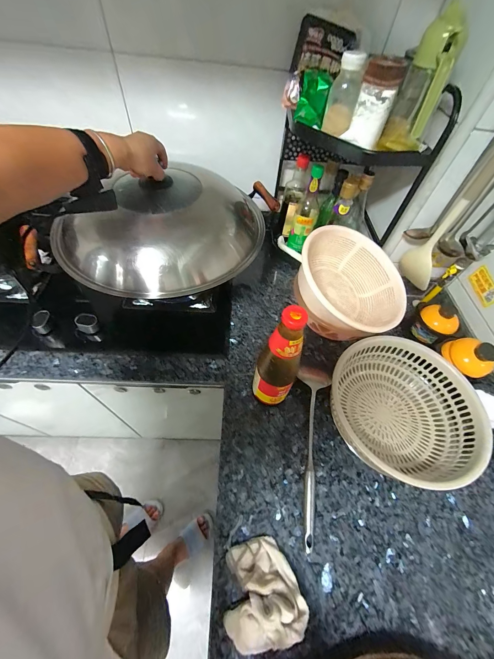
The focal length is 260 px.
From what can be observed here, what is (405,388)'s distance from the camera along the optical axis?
608 millimetres

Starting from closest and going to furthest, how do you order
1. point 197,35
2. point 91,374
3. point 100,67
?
point 91,374, point 100,67, point 197,35

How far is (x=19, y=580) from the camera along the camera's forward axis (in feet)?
0.58

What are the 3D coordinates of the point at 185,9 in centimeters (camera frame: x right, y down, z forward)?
(-24.3, -126.2, 101.6)

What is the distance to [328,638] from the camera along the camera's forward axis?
37.4 cm

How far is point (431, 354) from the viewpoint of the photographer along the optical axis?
55.4cm

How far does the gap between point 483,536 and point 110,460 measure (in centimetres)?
133.1

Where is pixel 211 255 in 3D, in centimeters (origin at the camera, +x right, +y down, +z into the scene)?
(-7.5, -16.0, 55.2)

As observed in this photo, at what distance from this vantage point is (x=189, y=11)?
1.03 m

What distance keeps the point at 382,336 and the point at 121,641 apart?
650 mm

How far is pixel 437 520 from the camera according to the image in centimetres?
47.0

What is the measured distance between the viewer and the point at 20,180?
280mm

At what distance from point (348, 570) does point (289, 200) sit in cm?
85.5

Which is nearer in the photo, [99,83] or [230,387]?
[230,387]

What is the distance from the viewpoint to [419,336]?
2.143ft

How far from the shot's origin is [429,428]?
1.809 feet

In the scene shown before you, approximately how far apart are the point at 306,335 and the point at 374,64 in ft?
1.69

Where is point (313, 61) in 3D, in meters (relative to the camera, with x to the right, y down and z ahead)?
(0.140, -0.562, 0.540)

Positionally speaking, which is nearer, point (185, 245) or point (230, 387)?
point (185, 245)

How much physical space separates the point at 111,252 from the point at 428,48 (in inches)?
24.57

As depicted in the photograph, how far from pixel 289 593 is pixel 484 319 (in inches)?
28.79

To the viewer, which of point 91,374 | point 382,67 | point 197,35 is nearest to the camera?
point 382,67

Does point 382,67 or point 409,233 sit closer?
point 382,67
